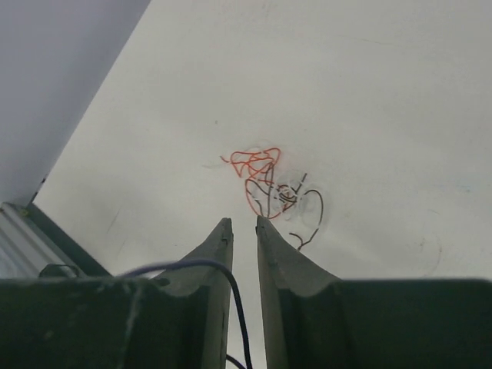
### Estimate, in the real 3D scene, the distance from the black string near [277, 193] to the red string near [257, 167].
1.8 in

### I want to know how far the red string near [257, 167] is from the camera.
15.5 in

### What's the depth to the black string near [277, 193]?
14.7 in

